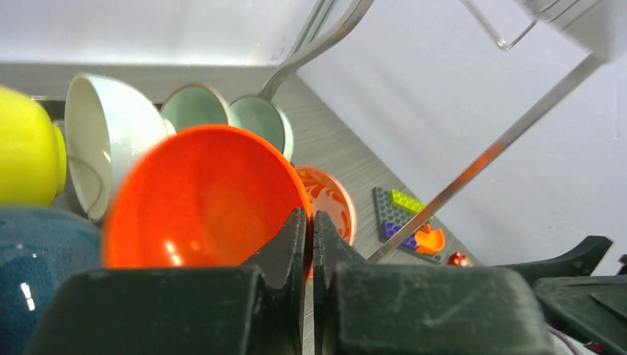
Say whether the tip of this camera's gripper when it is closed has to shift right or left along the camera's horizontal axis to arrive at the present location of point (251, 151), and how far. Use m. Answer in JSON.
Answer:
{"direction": "left", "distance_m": 0.029}

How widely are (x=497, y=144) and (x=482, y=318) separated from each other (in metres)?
0.265

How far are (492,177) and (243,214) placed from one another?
0.576 metres

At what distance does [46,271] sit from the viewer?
0.454ft

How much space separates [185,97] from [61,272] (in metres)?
0.227

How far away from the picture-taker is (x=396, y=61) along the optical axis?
0.663 metres

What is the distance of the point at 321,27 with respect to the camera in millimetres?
738

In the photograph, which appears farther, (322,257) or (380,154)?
(380,154)

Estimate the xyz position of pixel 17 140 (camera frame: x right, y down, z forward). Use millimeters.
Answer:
(-178, -24, 190)

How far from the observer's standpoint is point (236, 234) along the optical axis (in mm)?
188

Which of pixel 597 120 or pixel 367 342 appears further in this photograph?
pixel 597 120

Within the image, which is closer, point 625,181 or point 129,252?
point 129,252

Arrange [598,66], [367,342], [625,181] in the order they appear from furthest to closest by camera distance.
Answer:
1. [625,181]
2. [598,66]
3. [367,342]

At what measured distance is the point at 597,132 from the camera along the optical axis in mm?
507

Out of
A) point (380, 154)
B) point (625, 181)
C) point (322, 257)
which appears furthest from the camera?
point (380, 154)

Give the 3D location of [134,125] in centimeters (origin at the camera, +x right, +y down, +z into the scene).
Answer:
(-13.4, -4.1, 23.8)

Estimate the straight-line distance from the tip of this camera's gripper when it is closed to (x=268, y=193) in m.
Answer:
0.037

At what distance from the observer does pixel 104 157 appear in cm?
26.2

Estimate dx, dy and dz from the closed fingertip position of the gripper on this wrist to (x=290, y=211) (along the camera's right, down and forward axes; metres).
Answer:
(-0.010, -0.001, 0.016)

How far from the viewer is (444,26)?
593 mm

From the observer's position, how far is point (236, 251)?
187 millimetres

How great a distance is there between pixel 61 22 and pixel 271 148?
1.445ft

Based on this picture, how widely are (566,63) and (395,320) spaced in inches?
25.71

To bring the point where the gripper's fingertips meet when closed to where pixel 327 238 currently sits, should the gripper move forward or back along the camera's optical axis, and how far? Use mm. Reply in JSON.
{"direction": "back", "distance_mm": 46}

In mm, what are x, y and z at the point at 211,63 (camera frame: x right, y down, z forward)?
(-198, -225, 620)

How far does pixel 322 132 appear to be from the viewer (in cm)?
66.3

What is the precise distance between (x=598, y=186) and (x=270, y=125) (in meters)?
0.550
